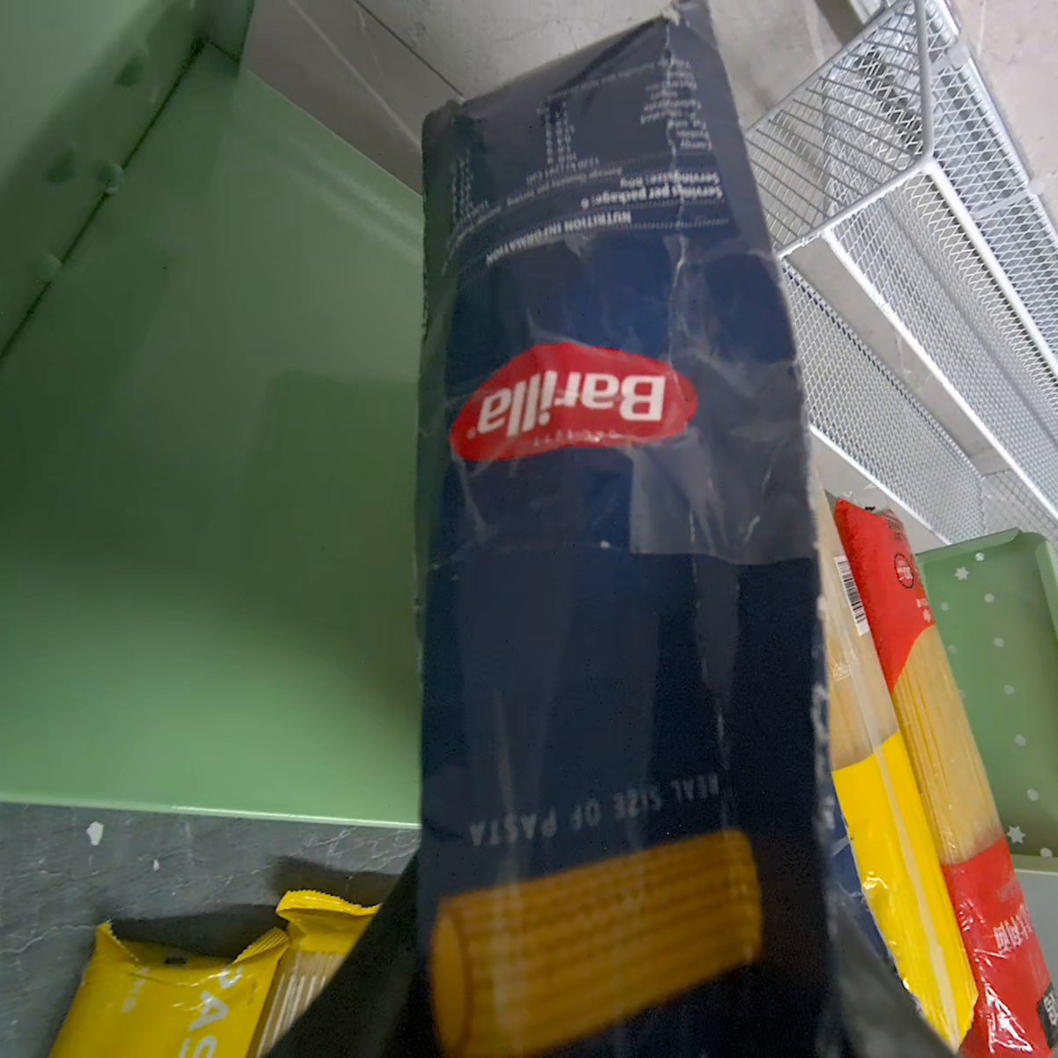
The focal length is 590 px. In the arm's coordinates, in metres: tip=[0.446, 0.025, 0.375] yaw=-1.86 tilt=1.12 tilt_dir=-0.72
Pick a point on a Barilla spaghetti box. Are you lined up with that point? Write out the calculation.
Barilla spaghetti box: pixel (598, 141)
Going straight down, the gripper lands at: (196, 840)
Gap right in the image ≈ -0.037 m (measured in the arm's xy plane; from this camera angle, the point appears right of the landing spot)
Gap up in the image ≈ 0.086 m
Image right, in the arm's axes = (cos(yaw), sin(yaw)) = (cos(-1.86), sin(-1.86)) = (-0.285, -0.958)
Image up, in the arm's axes = (-sin(yaw), cos(yaw)) = (0.958, -0.285)
Move = gap right * image right + gap up * image up = -0.037 * (-0.285, -0.958) + 0.086 * (0.958, -0.285) = (0.093, 0.011) m
New position = tip + move = (0.446, 0.025) + (0.093, 0.011) = (0.539, 0.036) m
Distance to move = sqrt(0.093^2 + 0.011^2) = 0.094 m
Lined up (within 0.02 m)? 0.094 >= 0.02, so no
